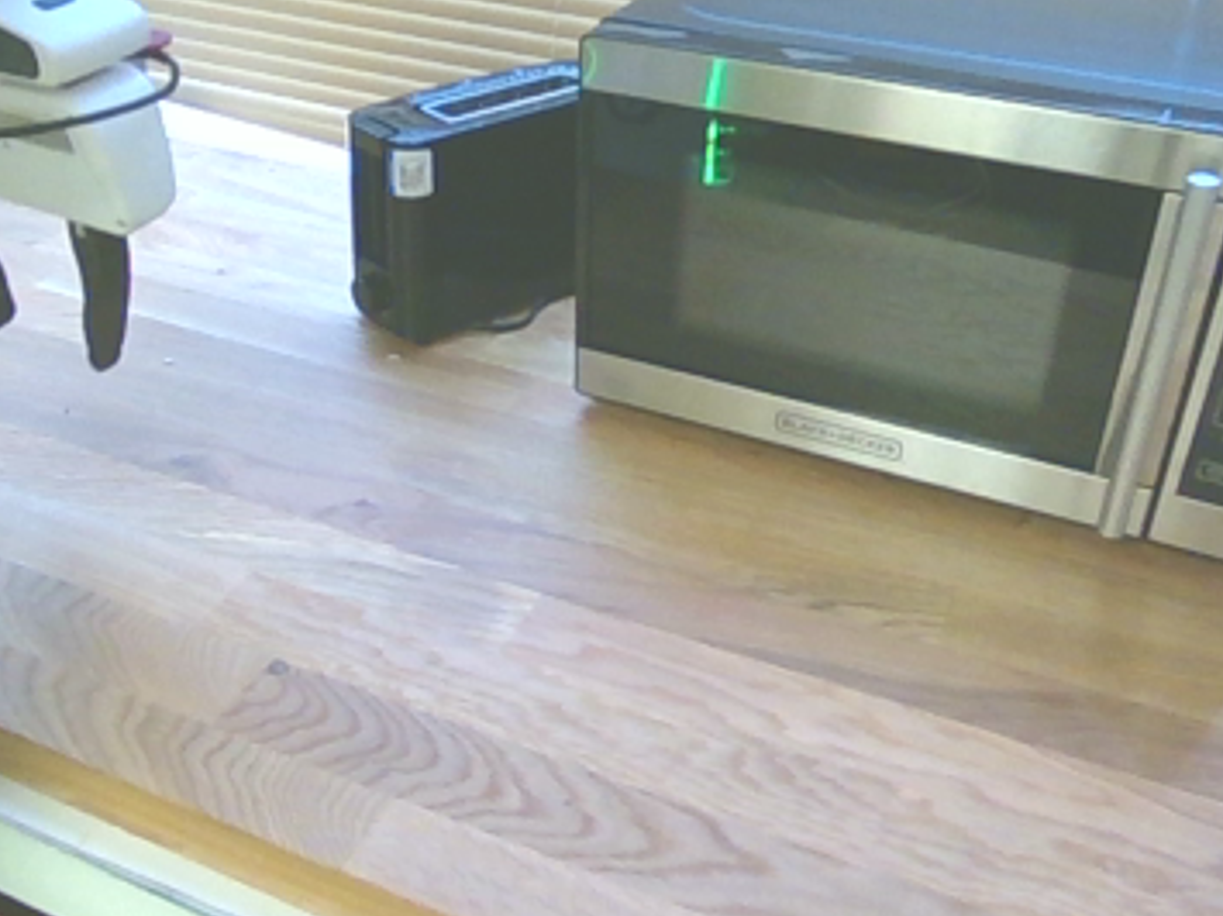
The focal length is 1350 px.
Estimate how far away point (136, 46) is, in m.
0.65
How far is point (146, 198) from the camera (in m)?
0.66
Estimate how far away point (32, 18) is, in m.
0.62
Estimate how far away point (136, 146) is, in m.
0.65
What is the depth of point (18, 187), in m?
0.69
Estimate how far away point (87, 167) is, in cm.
65.2
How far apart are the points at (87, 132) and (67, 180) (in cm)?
4.4
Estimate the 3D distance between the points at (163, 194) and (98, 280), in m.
0.07
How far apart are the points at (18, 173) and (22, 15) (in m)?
0.09
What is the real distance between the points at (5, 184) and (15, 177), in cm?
1.1
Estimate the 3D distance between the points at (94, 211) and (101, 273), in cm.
5.0
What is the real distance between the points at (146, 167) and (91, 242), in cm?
6.1
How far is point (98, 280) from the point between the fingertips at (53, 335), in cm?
8.0
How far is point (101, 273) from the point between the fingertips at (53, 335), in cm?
8.2
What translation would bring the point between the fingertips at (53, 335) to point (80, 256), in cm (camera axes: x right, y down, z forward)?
3.9, -4.0, -6.5
